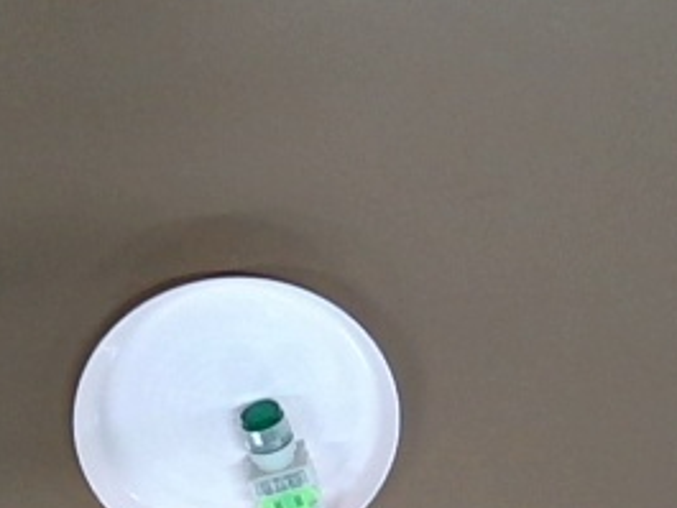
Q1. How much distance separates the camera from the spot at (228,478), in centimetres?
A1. The camera is 57.3 centimetres from the spot at (228,478).

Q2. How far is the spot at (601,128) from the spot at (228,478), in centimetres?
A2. 28.5 centimetres or so.

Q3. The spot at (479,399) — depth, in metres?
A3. Looks like 0.580 metres.

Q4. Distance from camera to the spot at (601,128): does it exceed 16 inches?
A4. yes

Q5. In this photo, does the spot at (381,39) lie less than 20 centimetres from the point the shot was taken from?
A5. no

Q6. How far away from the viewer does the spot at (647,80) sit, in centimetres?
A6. Roughly 52.8 centimetres from the viewpoint.

